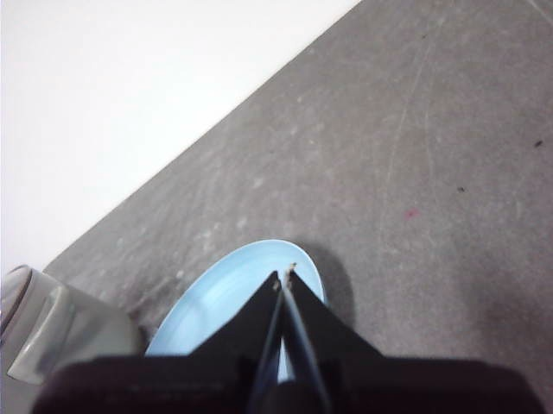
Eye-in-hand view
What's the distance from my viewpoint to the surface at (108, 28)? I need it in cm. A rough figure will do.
68 centimetres.
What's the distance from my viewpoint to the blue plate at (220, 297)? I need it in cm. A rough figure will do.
37 centimetres.
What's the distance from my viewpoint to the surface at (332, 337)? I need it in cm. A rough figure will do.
9 centimetres.
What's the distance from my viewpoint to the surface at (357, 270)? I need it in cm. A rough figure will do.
28 centimetres.
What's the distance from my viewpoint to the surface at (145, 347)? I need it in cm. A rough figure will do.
40 centimetres.
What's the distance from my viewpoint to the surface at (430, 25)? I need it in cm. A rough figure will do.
44 centimetres.
